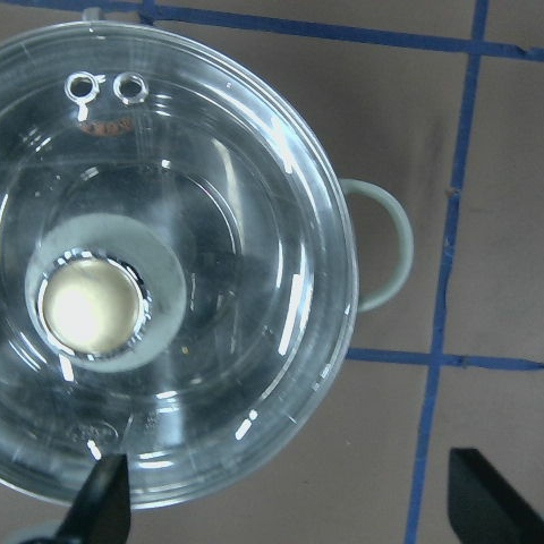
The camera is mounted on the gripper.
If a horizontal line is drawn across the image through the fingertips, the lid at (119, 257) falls above it.
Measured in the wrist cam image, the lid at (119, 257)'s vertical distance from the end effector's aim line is 2 inches up.
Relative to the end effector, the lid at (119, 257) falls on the left.
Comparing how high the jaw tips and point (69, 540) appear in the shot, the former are higher.
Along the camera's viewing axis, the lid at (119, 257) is 8 inches out.
